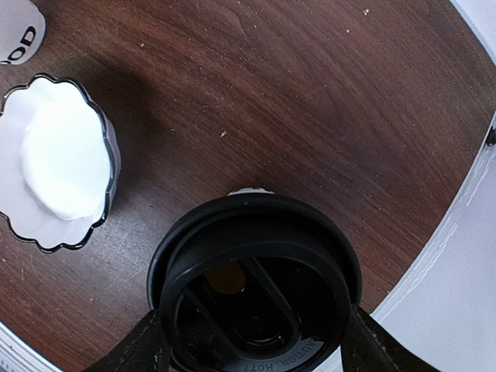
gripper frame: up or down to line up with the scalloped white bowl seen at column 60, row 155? Up.
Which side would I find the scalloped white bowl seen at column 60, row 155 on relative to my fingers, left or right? Left.
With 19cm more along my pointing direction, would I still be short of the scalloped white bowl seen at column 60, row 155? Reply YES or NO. NO
